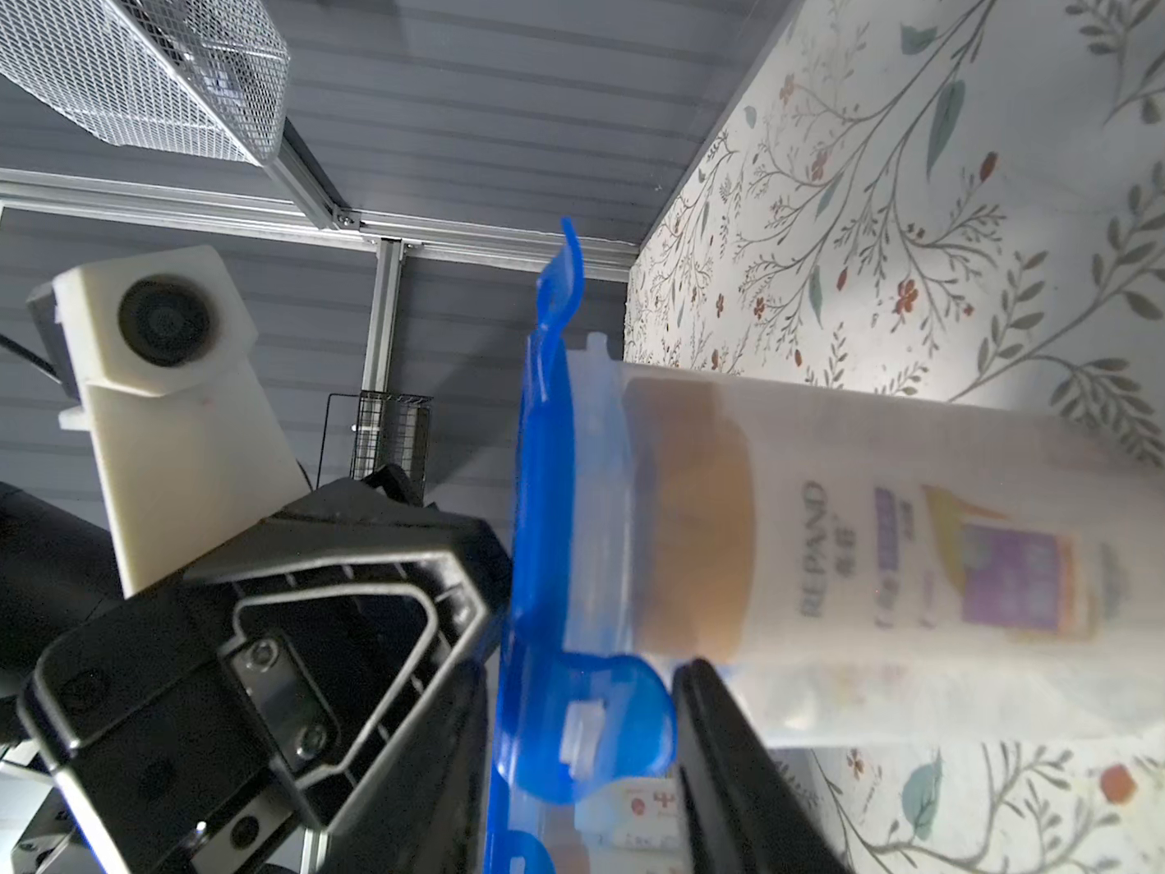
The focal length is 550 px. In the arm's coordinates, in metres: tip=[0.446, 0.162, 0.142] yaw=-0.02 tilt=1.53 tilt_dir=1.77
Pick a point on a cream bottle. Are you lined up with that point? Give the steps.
Cream bottle: at (932, 565)
Spot straight below the gripper: (761, 703)
Offset right in the image: about 0.018 m
Offset up in the image: about 0.018 m
Image right, in the arm's axes = (cos(yaw), sin(yaw)) = (cos(-0.02), sin(-0.02)) = (1.000, -0.020)
Image up, in the arm's axes = (-sin(yaw), cos(yaw)) = (0.020, 1.000)
Move = offset right * image right + offset up * image up = 0.018 * (1.000, -0.020) + 0.018 * (0.020, 1.000) = (0.018, 0.018) m
Goal = tip + move = (0.446, 0.162) + (0.018, 0.018) = (0.464, 0.180) m
Distance to move = sqrt(0.018^2 + 0.018^2) = 0.025 m
Lined up (within 0.02 m)? 0.025 >= 0.02, so no
